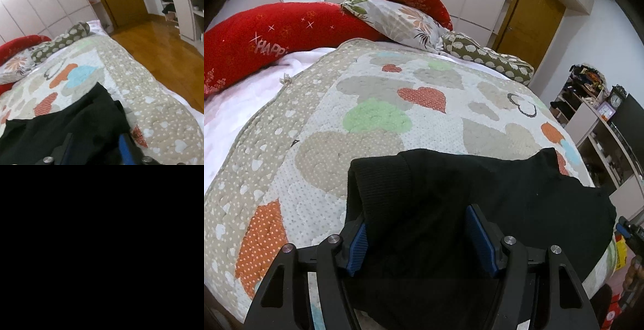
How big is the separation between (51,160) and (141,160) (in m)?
0.062

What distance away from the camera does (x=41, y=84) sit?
44.1 centimetres

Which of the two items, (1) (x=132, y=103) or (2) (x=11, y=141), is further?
(2) (x=11, y=141)

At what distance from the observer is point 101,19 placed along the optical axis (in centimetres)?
250.0

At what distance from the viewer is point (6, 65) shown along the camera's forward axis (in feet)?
2.280

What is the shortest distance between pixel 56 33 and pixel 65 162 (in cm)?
226.2

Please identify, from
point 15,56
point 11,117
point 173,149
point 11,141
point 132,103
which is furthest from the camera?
point 15,56

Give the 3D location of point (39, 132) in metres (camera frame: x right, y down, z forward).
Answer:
(-0.128, 0.099, 0.207)

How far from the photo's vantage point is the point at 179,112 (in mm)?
152

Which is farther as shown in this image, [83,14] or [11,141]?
[83,14]

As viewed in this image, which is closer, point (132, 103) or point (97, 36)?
point (132, 103)

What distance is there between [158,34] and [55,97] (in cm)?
185.4

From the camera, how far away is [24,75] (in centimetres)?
69.3

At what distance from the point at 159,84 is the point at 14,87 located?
0.833 metres

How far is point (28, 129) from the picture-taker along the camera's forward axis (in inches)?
8.65

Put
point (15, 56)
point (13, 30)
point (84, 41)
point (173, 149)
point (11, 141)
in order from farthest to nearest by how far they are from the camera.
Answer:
point (13, 30), point (15, 56), point (84, 41), point (11, 141), point (173, 149)

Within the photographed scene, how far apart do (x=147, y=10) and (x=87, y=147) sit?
3313 mm

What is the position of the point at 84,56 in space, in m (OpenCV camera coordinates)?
(-0.058, -0.093, 0.408)

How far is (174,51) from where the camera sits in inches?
45.89

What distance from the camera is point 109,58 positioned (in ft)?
1.121

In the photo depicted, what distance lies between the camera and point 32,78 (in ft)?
1.776

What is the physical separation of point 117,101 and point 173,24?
2.209 metres

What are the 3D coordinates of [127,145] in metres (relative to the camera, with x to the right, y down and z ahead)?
(0.021, 0.049, 0.084)
